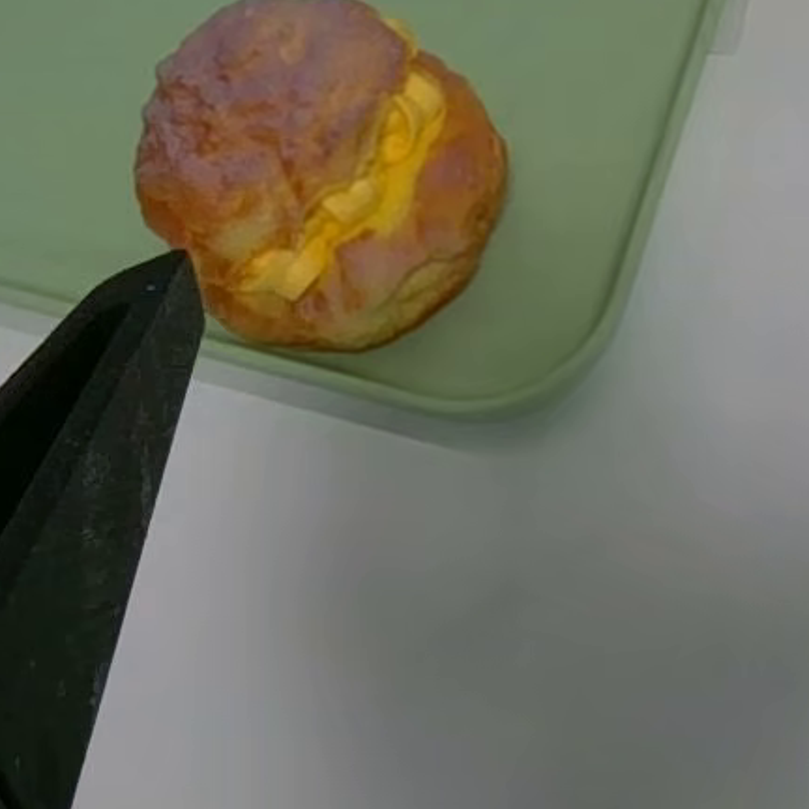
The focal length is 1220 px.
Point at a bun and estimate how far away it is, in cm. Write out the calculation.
Pixel: (324, 171)
Opposite edges: (201, 25), (432, 314)
Size in the image = sqrt((432 - 201)^2 + (314 - 25)^2) = 370 px
True size: about 7.5 cm
Depth = focal length * true size / size in the image = 1220 * 7.5 / 370 = 24.7 cm
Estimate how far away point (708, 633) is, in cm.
24.1
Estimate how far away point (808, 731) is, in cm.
23.1
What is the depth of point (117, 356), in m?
0.10
